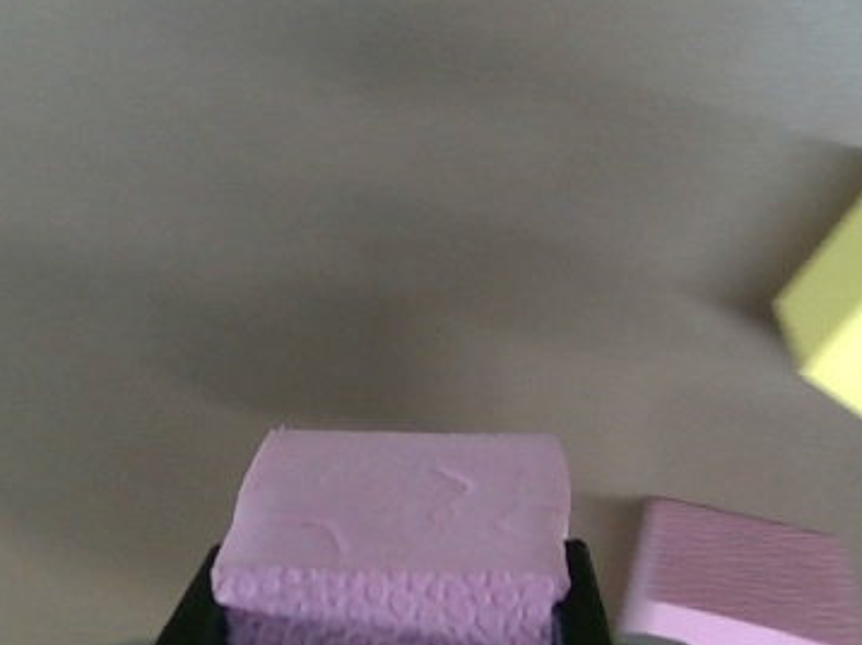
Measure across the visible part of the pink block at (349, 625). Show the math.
Actual span ~ 4.5 cm
Edge pixels: (230, 622), (550, 631)
Apparent span = sqrt((550 - 230)**2 + (631 - 622)**2) = 320 px
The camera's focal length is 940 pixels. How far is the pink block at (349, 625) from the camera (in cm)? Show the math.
Distance = focal length * actual span / apparent span = 940 * 4.5 / 320 = 13.2 cm
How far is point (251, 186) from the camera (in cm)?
32.4
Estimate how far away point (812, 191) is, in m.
0.28
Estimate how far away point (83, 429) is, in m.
0.37
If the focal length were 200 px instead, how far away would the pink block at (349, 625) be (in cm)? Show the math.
Distance = focal length * actual span / apparent span = 200 * 4.5 / 320 = 2.8 cm
